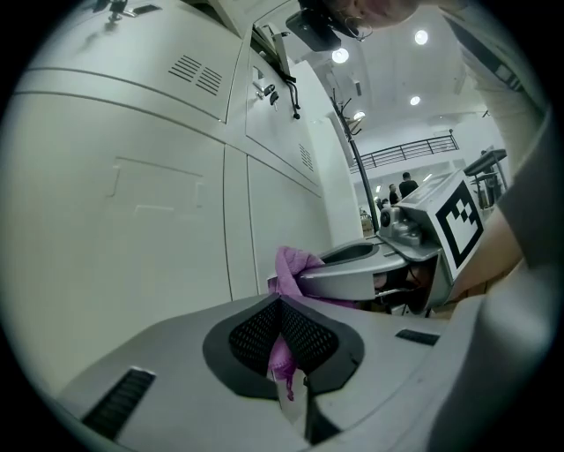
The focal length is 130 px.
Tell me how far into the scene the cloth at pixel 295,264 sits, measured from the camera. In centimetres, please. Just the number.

12.5

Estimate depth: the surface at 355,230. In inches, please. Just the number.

13.6

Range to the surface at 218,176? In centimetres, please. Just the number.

11.0

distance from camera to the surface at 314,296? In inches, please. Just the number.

4.7

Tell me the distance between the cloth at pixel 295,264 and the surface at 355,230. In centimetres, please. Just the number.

29.3

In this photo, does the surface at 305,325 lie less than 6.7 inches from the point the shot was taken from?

yep

